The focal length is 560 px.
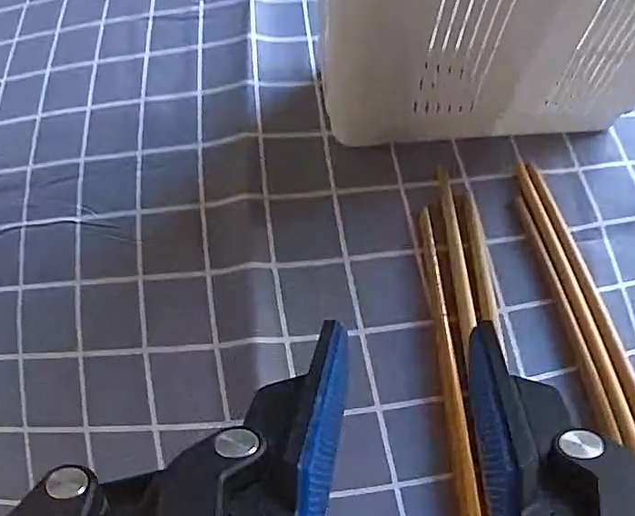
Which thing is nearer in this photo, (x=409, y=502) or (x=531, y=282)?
(x=409, y=502)

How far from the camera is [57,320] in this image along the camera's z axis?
0.642 ft

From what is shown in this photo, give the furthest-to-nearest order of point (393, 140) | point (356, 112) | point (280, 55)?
point (280, 55) > point (393, 140) > point (356, 112)

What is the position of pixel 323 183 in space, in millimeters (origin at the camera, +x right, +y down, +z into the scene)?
(2, -29, 217)

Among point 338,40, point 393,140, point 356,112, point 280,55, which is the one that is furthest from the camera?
point 280,55

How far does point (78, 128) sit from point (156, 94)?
0.039 m

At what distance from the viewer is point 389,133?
0.212 meters

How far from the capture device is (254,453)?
8.3 cm

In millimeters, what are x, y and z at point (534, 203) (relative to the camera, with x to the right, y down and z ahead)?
(86, -21, 209)

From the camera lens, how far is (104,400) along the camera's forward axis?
0.608 feet

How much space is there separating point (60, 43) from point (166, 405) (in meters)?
0.185

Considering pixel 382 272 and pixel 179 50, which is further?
pixel 179 50

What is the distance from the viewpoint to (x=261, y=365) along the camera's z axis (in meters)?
0.190

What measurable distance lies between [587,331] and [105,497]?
17.4 centimetres

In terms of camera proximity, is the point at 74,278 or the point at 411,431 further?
the point at 74,278

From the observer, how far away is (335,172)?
218mm

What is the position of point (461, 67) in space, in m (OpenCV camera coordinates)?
(0.047, -0.064, 0.175)

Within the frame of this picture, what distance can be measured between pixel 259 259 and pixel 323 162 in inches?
1.88

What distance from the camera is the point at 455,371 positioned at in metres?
0.187

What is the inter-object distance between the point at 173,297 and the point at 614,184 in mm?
187

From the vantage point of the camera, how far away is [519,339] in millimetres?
193

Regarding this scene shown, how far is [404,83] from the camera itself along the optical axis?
0.181 m

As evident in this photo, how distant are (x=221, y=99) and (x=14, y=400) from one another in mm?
149
